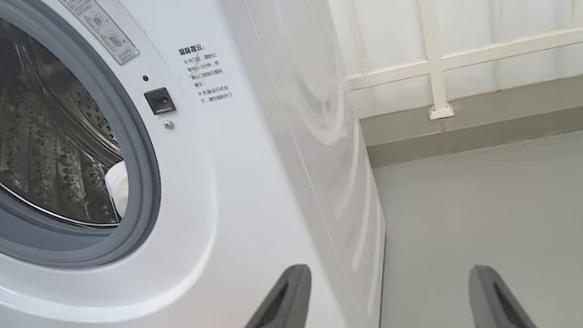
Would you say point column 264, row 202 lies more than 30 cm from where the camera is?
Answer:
yep
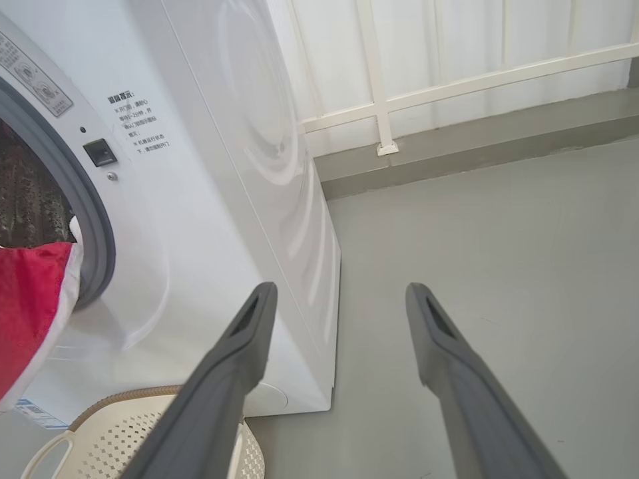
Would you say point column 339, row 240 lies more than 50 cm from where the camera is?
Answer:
yep
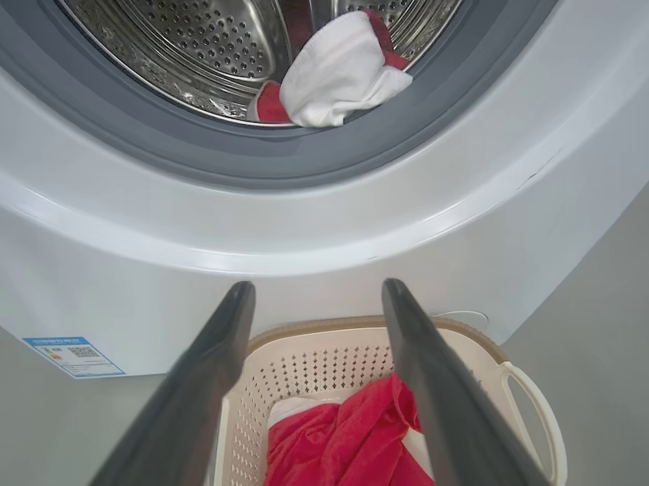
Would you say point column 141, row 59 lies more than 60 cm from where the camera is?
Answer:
nope
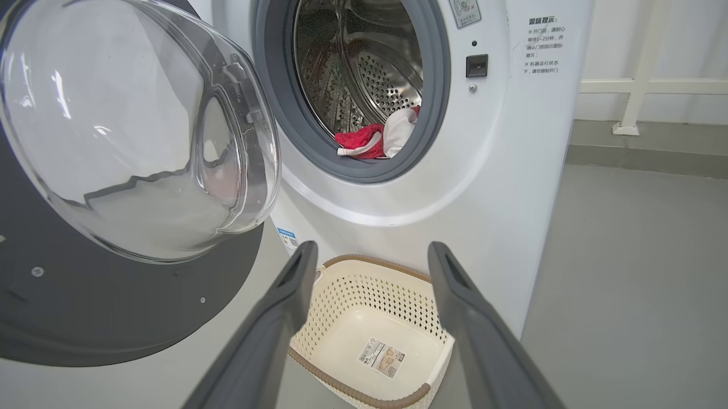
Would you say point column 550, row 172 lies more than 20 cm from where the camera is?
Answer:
yep
